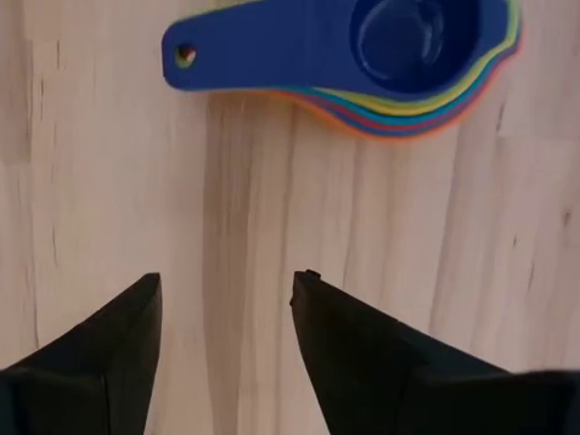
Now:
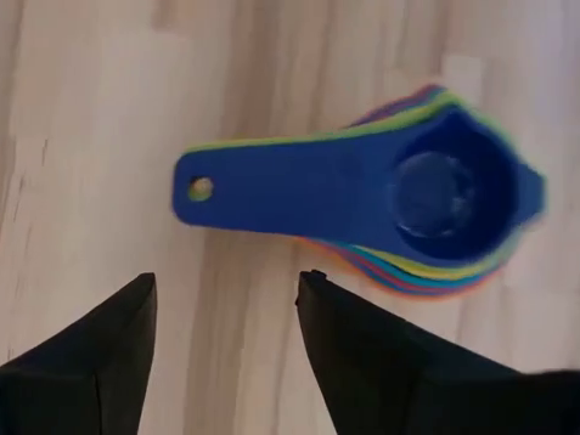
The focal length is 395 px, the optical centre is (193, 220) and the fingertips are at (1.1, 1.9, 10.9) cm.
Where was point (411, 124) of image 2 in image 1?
out of view
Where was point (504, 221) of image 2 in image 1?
[469, 50]
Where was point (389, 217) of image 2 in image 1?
[353, 60]
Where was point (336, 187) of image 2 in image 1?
[302, 37]
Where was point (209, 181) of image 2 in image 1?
[193, 48]
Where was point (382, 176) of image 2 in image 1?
[345, 19]
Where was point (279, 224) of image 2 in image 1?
[255, 77]
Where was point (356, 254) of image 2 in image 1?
[329, 100]
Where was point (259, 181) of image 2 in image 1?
[236, 41]
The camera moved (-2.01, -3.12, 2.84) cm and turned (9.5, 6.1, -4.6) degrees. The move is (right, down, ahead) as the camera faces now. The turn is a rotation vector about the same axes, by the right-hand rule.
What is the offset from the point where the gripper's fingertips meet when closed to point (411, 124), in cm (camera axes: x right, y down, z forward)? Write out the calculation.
In image 1: out of view, so can't triangulate
Estimated depth ≈ 14.3 cm
Right of the camera = (x − centre x) × depth ÷ focal length = (411 − 193) × 14.3 ÷ 395 = 7.9 cm
Down from the camera = (y − centre y) × depth ÷ focal length = (124 − 220) × 14.3 ÷ 395 = -3.5 cm
Offset = (right, down, depth) − fingertips = (7.9, -3.5, 14.3) − (1.1, 1.9, 10.9) = (6.8, -5.4, 3.4) cm
Between the fingers? no
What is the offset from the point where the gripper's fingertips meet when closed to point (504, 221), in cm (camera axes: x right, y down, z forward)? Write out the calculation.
In image 1: (469, 50)
Lens distortion: small
Corrected for the turn = (469, 50) rotated by (-9.5, -6.1, 4.6) degrees = (408, 149)
Parallax in x = 408 − 504 = -96 px
Pixels from centre = 408 − 193 = 215 px
Depth = (focal length × move right − pixels from centre × move ahead) ÷ parallax = (395 × (-2.01) − 215 × 2.84) ÷ (-96) = (-793.95 − 610.6) ÷ (-96) = -1404.55 ÷ (-96) = 14.6 cm
Right of the camera = (x − centre x) × depth ÷ focal length = (504 − 193) × 14.6 ÷ 395 = 11.5 cm
Down from the camera = (y − centre y) × depth ÷ focal length = (221 − 220) × 14.6 ÷ 395 = 0.0 cm
Offset = (right, down, depth) − fingertips = (11.5, 0.0, 14.6) − (1.1, 1.9, 10.9) = (10.4, -1.9, 3.7) cm
Between the fingers? no
